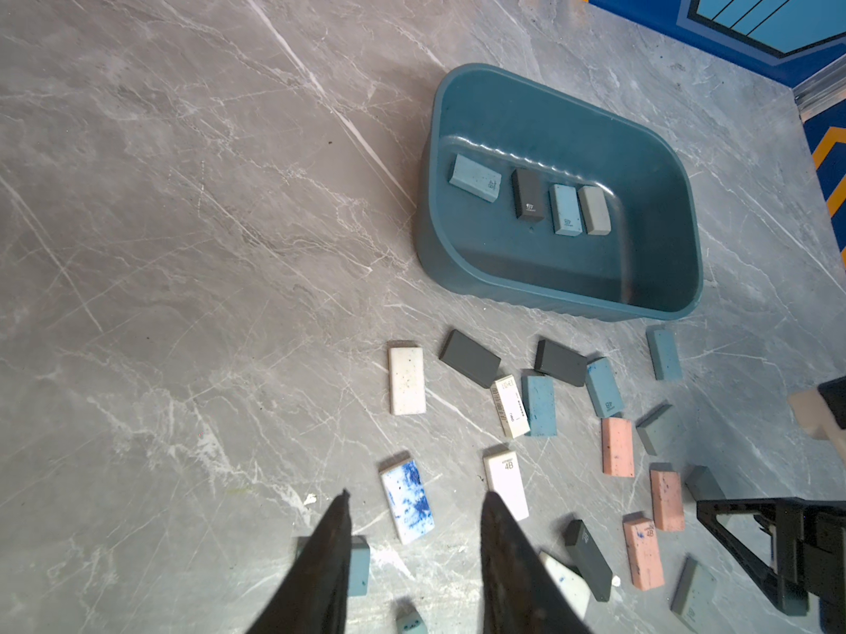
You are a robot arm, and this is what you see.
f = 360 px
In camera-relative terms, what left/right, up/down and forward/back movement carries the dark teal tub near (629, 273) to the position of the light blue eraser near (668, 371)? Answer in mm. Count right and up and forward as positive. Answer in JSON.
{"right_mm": 30, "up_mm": -88, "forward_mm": -13}
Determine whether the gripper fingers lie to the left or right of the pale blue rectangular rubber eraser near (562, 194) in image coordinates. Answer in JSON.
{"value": "left"}
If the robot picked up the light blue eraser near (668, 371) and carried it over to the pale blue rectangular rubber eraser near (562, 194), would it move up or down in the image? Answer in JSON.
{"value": "up"}
